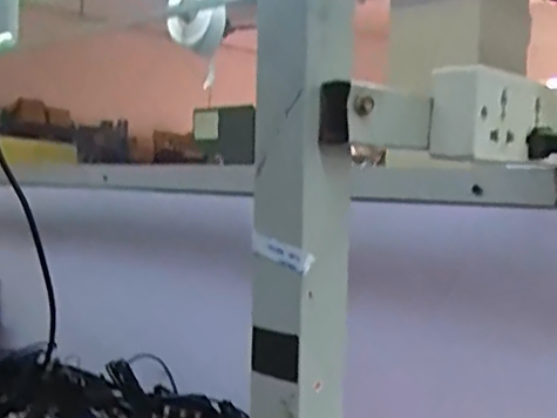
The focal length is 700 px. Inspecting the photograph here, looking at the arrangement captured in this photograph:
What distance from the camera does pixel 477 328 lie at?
1.653 feet

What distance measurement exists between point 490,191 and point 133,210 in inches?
17.97

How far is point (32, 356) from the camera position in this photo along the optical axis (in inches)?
36.32

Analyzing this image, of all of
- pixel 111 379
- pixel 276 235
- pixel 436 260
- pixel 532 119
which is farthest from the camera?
pixel 111 379

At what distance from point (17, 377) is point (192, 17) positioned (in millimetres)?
950

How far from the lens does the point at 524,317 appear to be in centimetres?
50.8

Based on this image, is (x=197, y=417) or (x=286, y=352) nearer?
(x=286, y=352)

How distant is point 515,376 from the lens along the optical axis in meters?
0.53

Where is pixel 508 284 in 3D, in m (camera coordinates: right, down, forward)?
(0.165, 0.054, 0.495)

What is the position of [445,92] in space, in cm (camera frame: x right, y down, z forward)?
(9.0, -6.3, 37.4)

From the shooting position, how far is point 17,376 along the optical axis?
0.92 meters

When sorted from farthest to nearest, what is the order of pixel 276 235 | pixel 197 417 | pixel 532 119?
pixel 197 417
pixel 532 119
pixel 276 235

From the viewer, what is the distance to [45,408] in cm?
84.8

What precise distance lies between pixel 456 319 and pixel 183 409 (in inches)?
15.65

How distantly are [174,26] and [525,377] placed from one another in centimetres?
138.1

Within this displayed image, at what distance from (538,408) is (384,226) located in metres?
0.22

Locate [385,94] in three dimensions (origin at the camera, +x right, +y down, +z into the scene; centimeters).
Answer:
(5.4, -5.8, 35.1)

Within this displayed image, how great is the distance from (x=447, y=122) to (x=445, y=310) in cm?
17.0

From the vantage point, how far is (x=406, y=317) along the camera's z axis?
484 mm

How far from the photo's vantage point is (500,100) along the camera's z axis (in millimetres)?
377

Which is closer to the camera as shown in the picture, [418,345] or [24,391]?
[418,345]

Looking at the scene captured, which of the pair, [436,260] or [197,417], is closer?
[436,260]

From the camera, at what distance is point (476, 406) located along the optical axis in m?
0.53
